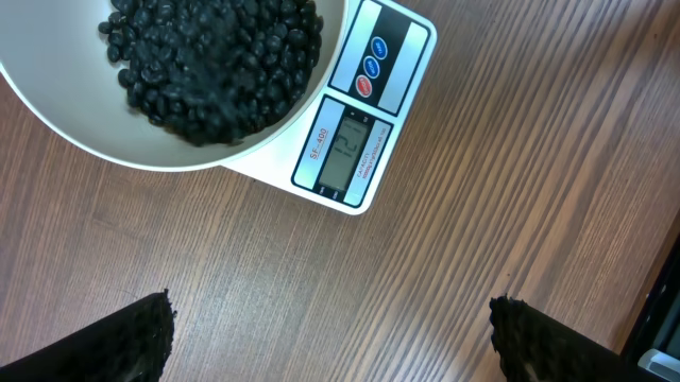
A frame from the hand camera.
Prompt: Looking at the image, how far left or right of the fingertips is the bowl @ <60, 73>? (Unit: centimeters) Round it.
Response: left 15

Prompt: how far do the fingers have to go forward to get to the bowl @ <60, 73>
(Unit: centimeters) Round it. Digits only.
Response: 12

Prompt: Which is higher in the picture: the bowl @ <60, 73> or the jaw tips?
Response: the bowl @ <60, 73>

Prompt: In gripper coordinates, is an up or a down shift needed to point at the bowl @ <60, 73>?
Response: up

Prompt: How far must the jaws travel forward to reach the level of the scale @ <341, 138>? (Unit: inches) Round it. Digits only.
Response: 7

